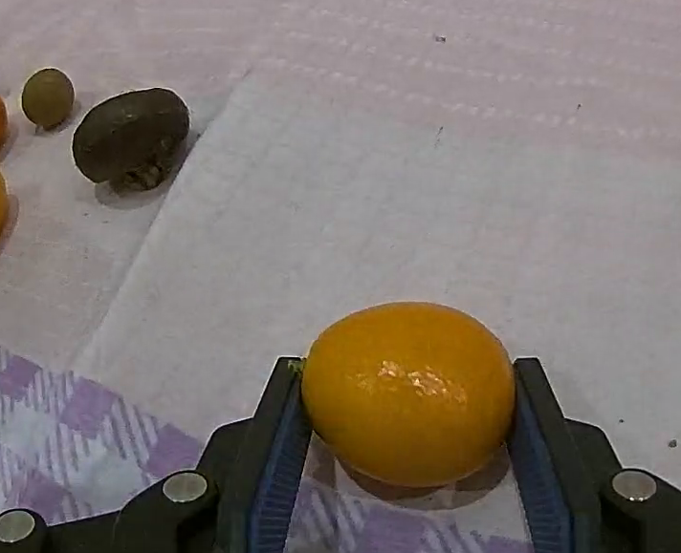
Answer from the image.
Query: Check whether the distance from the camera to pixel [443, 34] is below 100 millimetres.
a. No
b. Yes
Result: a
Query: Depth of pixel [648, 11] from the viewer?
a. 204 millimetres
b. 129 millimetres
c. 81 millimetres
Result: a
Query: Which is nearer to us in this shot, pixel [556, 134] or pixel [22, 504]?
a. pixel [556, 134]
b. pixel [22, 504]
Result: b
Query: Distance of pixel [345, 305] from the lens?
a. 148 millimetres
b. 83 millimetres
Result: a
Query: Let me know the depth of pixel [24, 502].
a. 33 millimetres
b. 128 millimetres
c. 17 millimetres
d. 65 millimetres
Result: b
Query: What's the distance to pixel [422, 240] from the camera position?
a. 156 millimetres
b. 110 millimetres
c. 221 millimetres
d. 78 millimetres
Result: a
